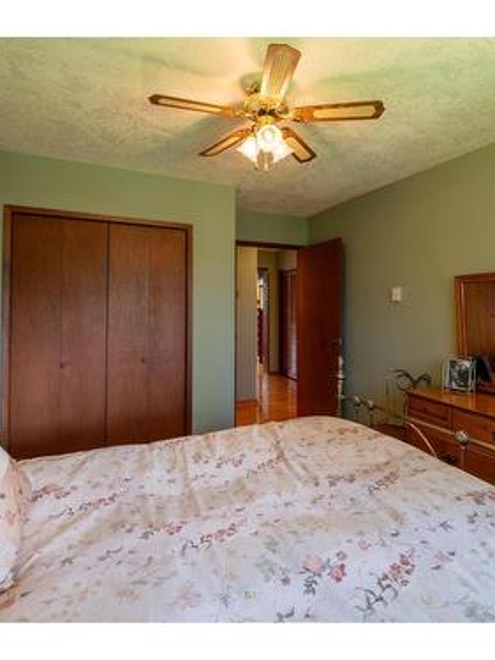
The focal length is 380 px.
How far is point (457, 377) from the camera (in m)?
2.615
